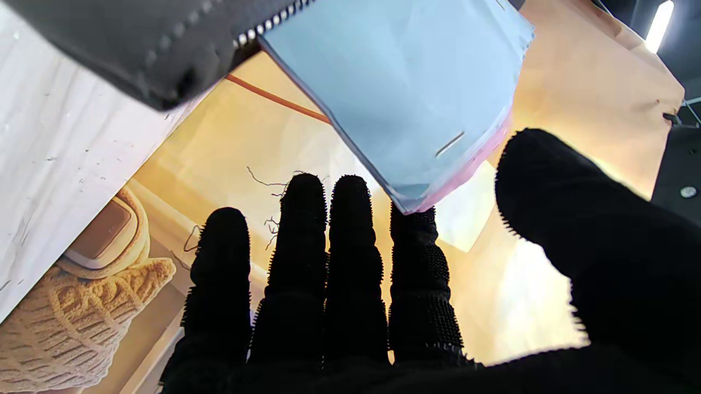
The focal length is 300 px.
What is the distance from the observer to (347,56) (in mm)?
79

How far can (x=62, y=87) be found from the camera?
0.789 feet

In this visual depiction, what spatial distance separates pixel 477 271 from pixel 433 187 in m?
0.538

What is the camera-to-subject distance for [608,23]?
2.835 ft

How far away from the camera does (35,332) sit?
40.2cm

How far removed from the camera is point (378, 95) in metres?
0.083

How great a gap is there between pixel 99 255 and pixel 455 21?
21.41 inches

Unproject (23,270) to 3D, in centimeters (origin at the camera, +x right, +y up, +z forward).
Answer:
(-40.4, -9.2, 36.5)

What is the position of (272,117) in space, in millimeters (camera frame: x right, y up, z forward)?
(-136, 142, 533)

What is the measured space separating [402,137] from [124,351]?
1.720ft

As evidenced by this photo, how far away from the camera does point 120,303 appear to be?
0.426m

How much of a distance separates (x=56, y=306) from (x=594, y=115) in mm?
1170

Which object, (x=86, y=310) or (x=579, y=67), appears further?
(x=579, y=67)

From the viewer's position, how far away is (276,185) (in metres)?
0.509

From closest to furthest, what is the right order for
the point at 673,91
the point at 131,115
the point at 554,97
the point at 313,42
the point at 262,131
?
the point at 313,42 → the point at 131,115 → the point at 262,131 → the point at 554,97 → the point at 673,91

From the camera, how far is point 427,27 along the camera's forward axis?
0.287 feet

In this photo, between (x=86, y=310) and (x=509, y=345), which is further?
(x=509, y=345)
